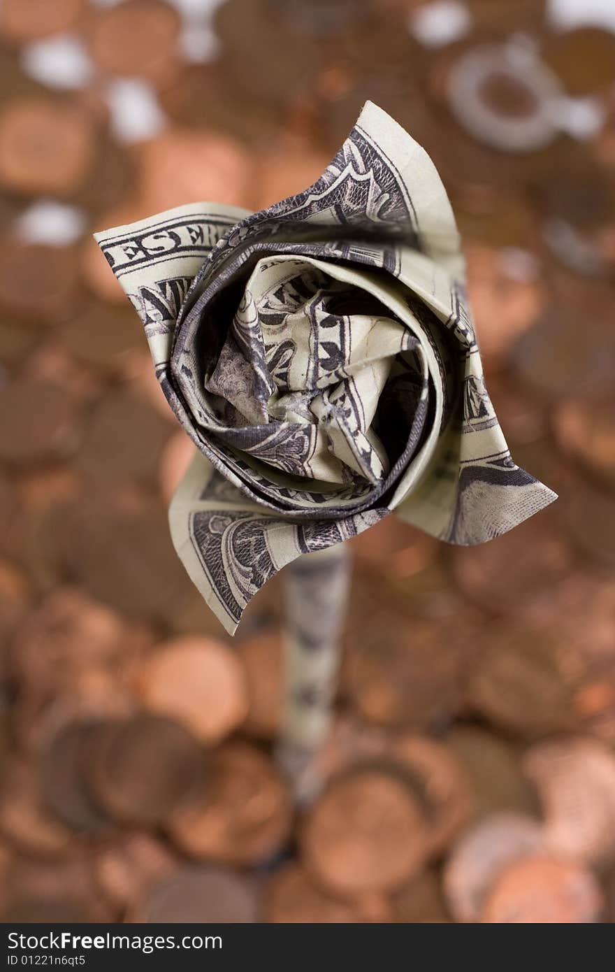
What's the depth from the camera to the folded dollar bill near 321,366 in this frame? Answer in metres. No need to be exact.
The folded dollar bill near 321,366 sits about 0.16m away.
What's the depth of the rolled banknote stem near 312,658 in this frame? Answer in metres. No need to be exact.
The rolled banknote stem near 312,658 sits about 0.24m away.
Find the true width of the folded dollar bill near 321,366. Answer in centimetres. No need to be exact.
Looks like 5cm.
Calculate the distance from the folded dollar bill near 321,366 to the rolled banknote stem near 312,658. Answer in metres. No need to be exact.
~0.09m
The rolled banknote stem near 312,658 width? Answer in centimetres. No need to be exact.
Approximately 1cm.
